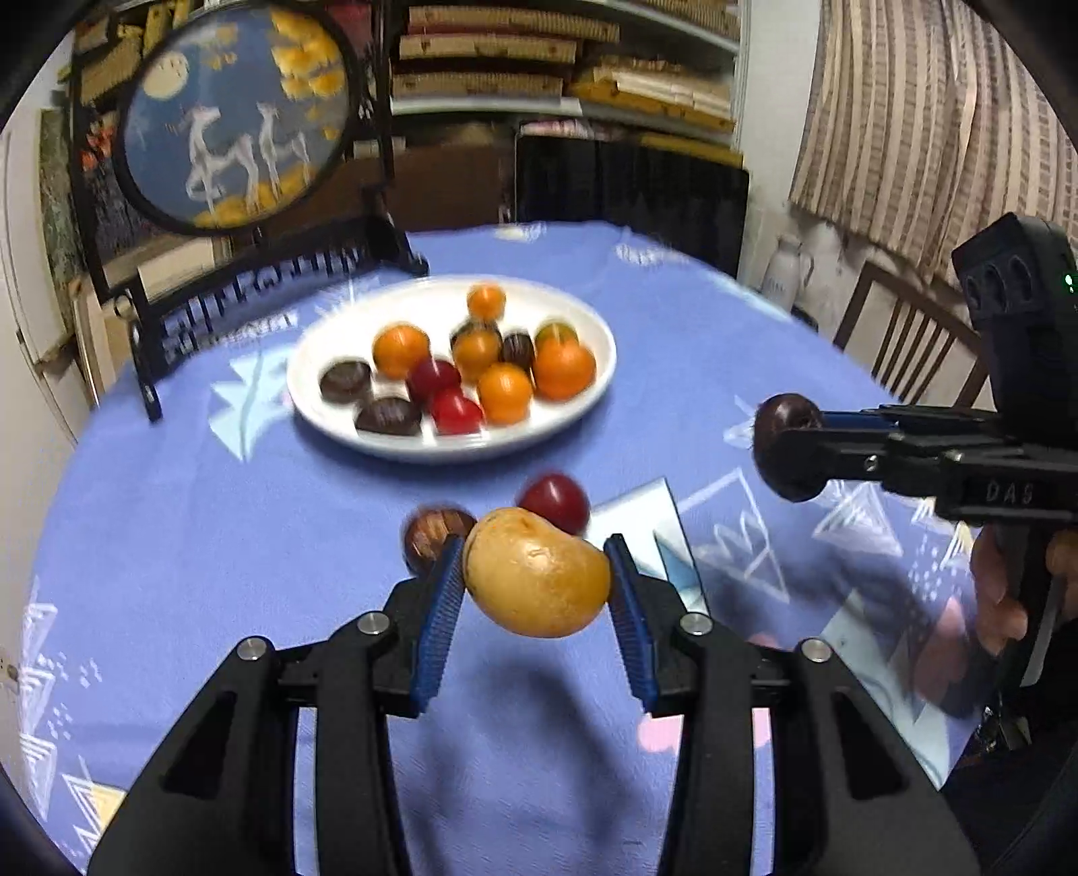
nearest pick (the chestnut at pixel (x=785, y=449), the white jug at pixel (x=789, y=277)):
chestnut
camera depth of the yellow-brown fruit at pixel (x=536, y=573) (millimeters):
99
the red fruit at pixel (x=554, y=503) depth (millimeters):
199
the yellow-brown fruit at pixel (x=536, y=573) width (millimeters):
40
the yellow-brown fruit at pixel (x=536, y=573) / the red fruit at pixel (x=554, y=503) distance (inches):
4.0
